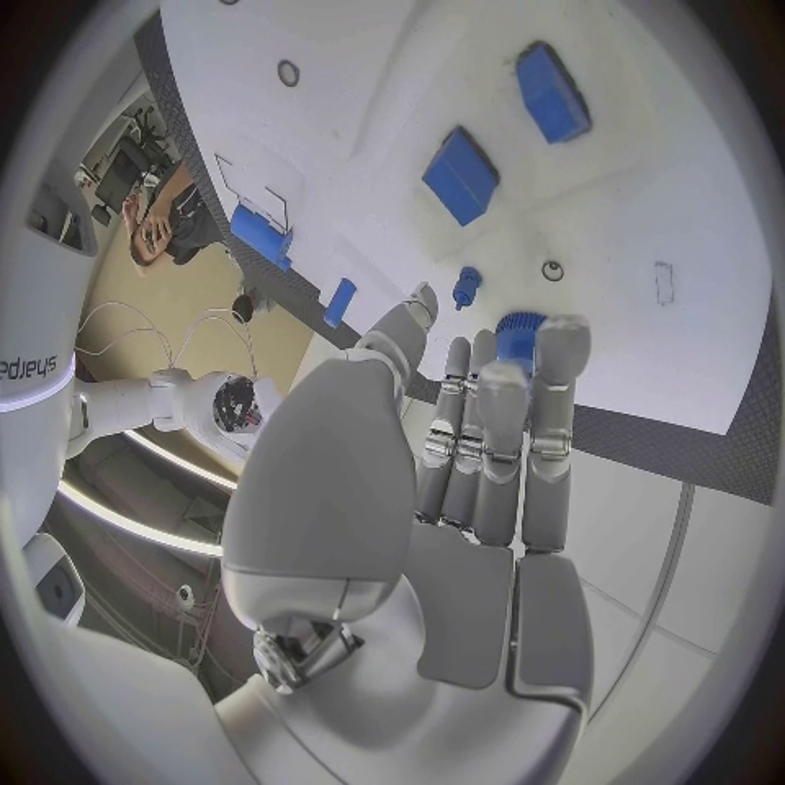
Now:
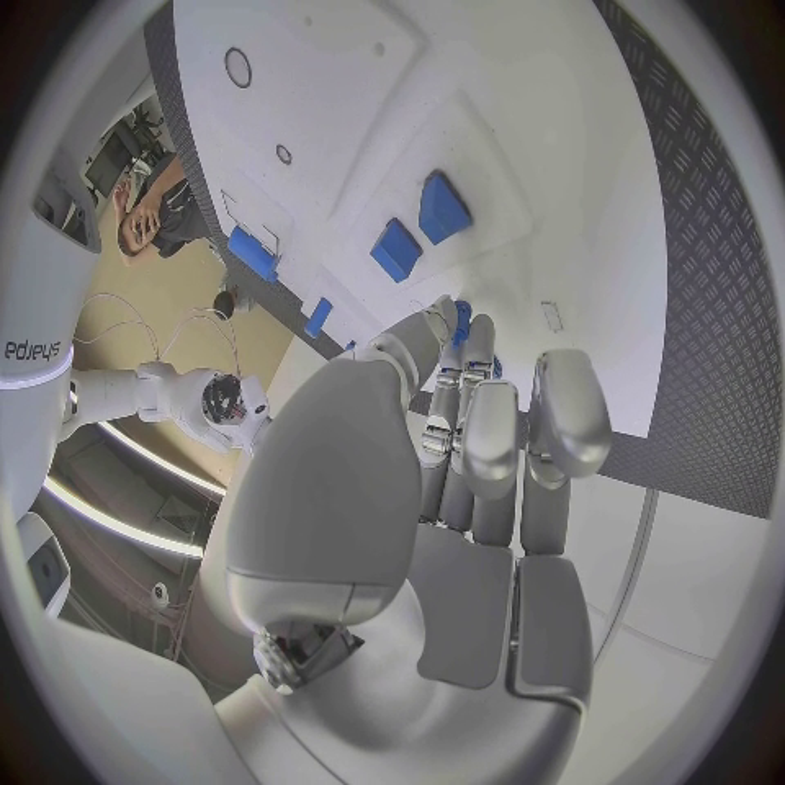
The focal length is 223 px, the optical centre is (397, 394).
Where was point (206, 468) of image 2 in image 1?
[231, 469]
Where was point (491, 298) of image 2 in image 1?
[588, 258]
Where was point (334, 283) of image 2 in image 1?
[357, 258]
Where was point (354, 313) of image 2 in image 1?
[384, 294]
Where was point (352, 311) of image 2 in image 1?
[381, 292]
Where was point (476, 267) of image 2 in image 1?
[575, 210]
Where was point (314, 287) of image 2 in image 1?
[333, 267]
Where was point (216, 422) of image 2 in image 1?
[229, 431]
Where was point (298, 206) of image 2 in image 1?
[309, 153]
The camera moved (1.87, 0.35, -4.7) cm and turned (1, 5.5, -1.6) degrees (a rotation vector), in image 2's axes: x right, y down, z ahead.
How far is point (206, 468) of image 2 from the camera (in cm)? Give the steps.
Match in image 1: (231, 469)
Lens distortion: too large to triangulate
Depth ≈ 265.0 cm
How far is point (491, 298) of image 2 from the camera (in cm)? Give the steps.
Match in image 1: (588, 258)
Lens distortion: too large to triangulate
Depth ≈ 12.2 cm
